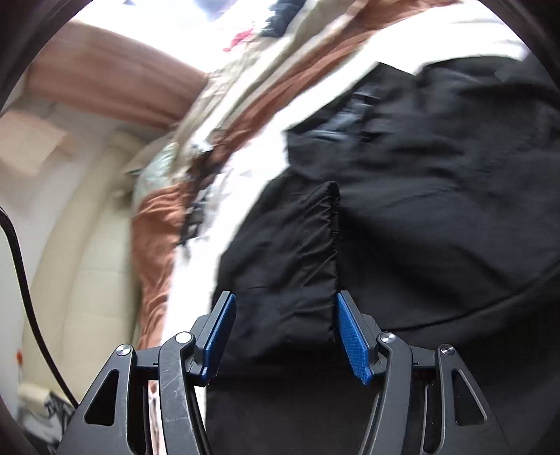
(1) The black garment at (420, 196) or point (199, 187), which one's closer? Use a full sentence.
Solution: Checking point (199, 187) against the black garment at (420, 196), the one with less depth is the black garment at (420, 196).
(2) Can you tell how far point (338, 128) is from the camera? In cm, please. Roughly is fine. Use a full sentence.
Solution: From the viewpoint of this photo, point (338, 128) is 21 centimeters away.
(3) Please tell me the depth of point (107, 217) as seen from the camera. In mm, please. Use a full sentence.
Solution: Seen from the camera, point (107, 217) lies at a depth of 856 millimeters.
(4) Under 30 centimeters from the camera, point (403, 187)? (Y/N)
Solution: Y
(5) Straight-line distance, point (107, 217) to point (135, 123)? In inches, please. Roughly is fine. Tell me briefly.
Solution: The estimated distance from point (135, 123) to point (107, 217) is 27 inches.
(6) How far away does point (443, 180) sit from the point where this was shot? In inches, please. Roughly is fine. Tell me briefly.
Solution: Looking through the camera, point (443, 180) is about 4 inches away.
